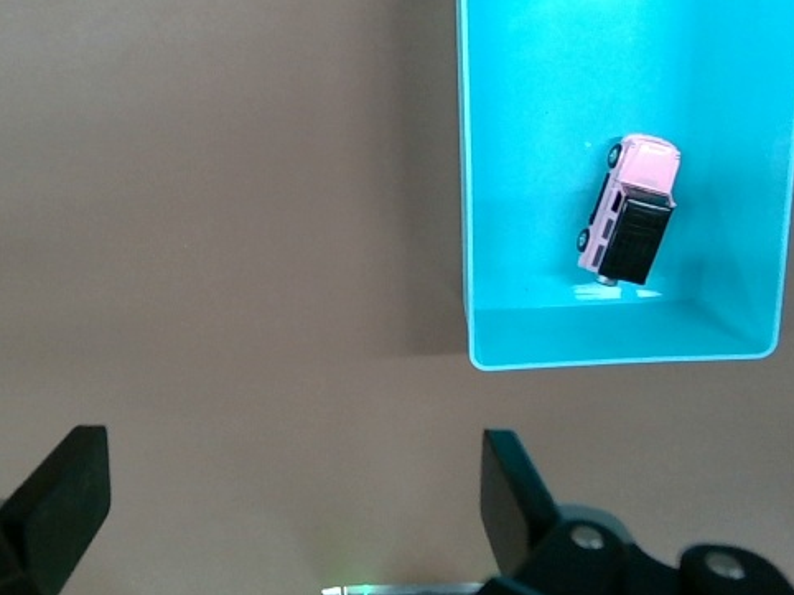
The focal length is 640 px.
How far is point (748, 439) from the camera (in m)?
0.567
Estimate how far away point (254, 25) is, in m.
0.508
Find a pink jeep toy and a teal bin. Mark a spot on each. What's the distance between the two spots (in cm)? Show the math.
Pink jeep toy: pixel (620, 243), depth ≈ 49.6 cm
Teal bin: pixel (671, 35), depth ≈ 49.3 cm
Gap across the image ≈ 16.7 cm
Depth gap = 49.6 - 49.3 = 0.3 cm
Total distance = √(gap across the image² + depth gap²) = √(16.7² + 0.3²) = 16.7 cm
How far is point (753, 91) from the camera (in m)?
0.444
